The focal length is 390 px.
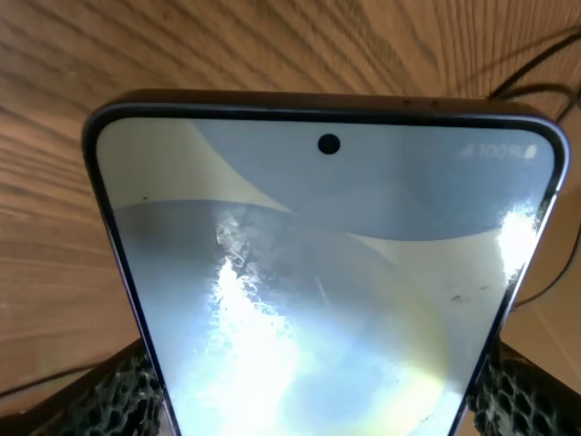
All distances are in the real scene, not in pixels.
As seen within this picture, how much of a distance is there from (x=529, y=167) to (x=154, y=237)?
0.066 m

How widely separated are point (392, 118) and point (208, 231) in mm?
37

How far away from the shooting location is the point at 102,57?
0.385 ft

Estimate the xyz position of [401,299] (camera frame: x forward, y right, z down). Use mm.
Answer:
(78, 22, 16)

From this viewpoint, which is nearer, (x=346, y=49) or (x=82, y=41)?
(x=82, y=41)

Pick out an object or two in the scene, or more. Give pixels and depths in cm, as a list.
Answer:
- screen [324, 242]: 7.2 cm

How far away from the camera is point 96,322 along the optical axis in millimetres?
291

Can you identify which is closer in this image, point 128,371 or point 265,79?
point 128,371

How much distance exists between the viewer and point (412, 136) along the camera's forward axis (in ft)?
0.199

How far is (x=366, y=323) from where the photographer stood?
8.1 centimetres

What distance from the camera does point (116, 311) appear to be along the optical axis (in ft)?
0.950

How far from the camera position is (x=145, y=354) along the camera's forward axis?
0.086m

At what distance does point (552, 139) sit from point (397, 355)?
53 mm

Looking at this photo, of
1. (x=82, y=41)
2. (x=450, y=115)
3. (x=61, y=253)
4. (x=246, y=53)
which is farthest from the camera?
(x=61, y=253)

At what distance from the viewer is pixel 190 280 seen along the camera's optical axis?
7.8 centimetres

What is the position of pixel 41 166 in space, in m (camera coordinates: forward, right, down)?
(0.144, -0.086, -0.018)

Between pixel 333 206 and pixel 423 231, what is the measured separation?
1.7 centimetres

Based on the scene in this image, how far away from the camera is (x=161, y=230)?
0.073 m
